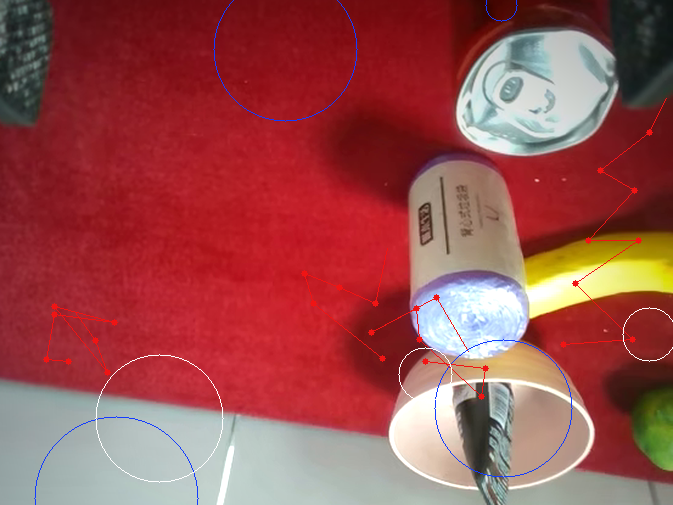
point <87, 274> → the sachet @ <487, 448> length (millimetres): 323
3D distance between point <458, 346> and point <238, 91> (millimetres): 200
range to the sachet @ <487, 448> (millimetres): 526
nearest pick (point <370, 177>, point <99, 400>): point <370, 177>
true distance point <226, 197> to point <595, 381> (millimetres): 337
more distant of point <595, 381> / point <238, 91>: point <595, 381>
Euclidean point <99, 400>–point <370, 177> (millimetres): 372
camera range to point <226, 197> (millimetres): 506
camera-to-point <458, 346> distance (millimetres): 418
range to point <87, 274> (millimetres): 570
